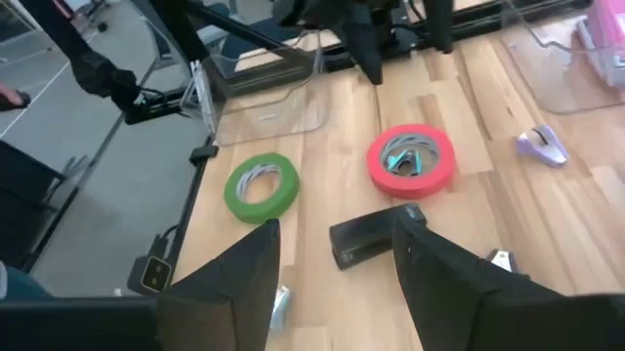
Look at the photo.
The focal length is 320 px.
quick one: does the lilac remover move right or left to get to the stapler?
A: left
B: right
A
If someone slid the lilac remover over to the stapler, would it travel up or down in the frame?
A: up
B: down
B
